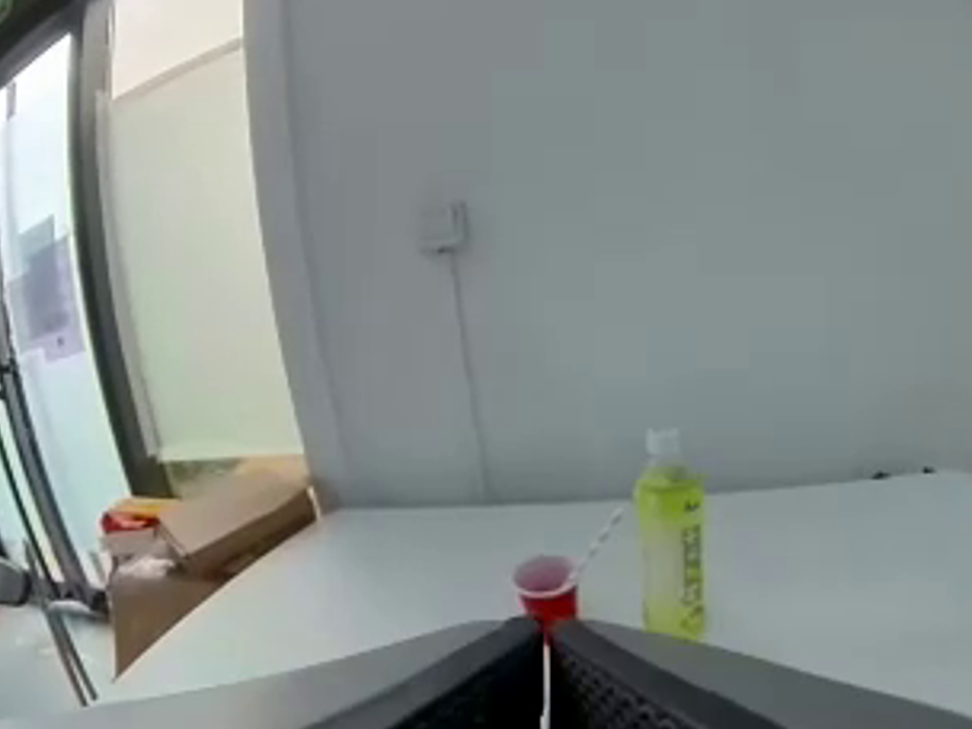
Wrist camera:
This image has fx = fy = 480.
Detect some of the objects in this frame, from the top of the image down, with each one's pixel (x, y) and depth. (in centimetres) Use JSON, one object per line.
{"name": "yellow-green bottle", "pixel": [666, 497], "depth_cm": 40.2}
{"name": "brown cardboard panel", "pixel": [238, 513], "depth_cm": 77.7}
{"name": "cardboard box", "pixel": [196, 545], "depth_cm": 68.8}
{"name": "red cup", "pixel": [545, 586], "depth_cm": 48.5}
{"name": "brown cardboard panel", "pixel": [145, 602], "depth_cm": 71.3}

